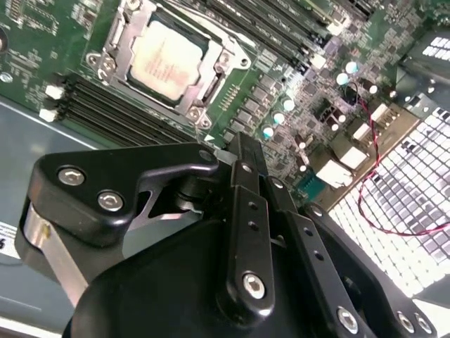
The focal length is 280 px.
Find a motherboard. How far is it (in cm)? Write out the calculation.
Pixel: (130, 73)
Endpoints: (15, 101), (390, 101)
Apparent size = 390 - 15 = 375 px
Physical size ≈ 28.8 cm
Depth = focal length · physical size / apparent size = 280 · 28.8 / 375 = 21.5 cm
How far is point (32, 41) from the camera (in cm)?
19.4
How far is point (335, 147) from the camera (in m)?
0.221
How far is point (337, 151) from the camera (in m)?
0.217
